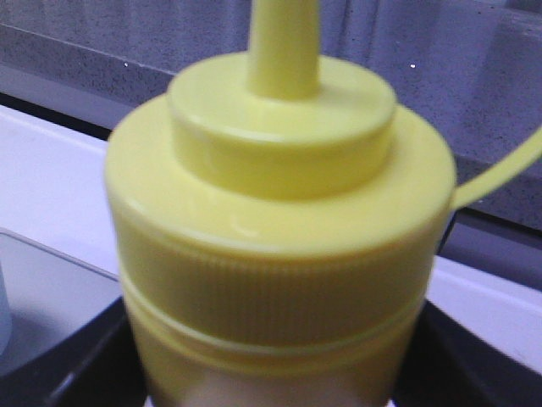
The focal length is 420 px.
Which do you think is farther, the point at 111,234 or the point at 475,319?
the point at 111,234

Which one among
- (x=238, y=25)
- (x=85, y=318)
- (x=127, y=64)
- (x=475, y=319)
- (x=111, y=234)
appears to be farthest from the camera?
(x=238, y=25)

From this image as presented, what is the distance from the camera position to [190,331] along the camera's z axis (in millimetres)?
67

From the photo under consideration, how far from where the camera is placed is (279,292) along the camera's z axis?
0.057 meters

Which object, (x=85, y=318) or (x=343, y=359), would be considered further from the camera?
(x=85, y=318)

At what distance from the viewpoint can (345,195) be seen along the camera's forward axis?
62 millimetres

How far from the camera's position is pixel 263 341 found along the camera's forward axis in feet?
0.207

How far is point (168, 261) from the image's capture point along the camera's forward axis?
0.059 meters

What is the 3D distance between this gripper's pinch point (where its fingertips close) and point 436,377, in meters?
0.048

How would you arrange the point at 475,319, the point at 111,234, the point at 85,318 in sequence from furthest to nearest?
the point at 111,234 > the point at 475,319 > the point at 85,318

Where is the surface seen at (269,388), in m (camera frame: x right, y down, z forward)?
(0.000, 0.032, 0.068)

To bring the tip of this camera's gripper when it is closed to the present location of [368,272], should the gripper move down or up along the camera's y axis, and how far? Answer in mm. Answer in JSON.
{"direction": "up", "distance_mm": 21}

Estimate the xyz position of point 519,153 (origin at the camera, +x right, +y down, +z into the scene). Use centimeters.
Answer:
(5.1, -0.8, 8.6)

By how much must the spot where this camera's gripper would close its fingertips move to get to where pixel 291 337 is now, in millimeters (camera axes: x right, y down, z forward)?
(0, -10, -54)

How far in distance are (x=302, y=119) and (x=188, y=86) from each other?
2.1 centimetres

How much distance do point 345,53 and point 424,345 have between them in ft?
1.320

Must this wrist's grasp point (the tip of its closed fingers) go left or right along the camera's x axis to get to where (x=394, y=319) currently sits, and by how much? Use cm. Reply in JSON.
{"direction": "right", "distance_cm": 1.8}

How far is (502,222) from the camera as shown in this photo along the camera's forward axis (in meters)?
0.325

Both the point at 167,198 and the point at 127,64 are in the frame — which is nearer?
the point at 167,198

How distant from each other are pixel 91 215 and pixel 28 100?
0.199 m

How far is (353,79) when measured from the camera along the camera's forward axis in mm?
72

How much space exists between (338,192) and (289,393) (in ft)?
0.114

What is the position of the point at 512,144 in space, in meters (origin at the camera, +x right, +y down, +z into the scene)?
(0.181, -0.036, 0.312)

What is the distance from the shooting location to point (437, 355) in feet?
0.259

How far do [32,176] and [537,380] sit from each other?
0.400m

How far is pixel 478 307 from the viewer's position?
0.307m

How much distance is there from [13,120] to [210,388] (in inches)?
18.38
